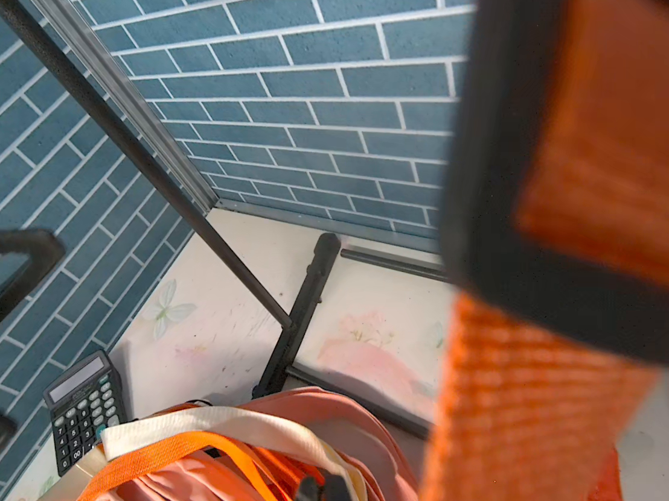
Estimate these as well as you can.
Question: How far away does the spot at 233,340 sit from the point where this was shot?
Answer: Roughly 60.9 centimetres from the viewpoint.

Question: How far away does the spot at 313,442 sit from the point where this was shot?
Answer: Roughly 39.8 centimetres from the viewpoint.

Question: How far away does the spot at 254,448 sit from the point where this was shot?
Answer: Roughly 39.4 centimetres from the viewpoint.

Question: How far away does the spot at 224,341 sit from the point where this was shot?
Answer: Roughly 61.4 centimetres from the viewpoint.

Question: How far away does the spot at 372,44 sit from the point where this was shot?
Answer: Roughly 40.6 centimetres from the viewpoint.

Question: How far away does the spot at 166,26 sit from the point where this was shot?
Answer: Roughly 52.3 centimetres from the viewpoint.

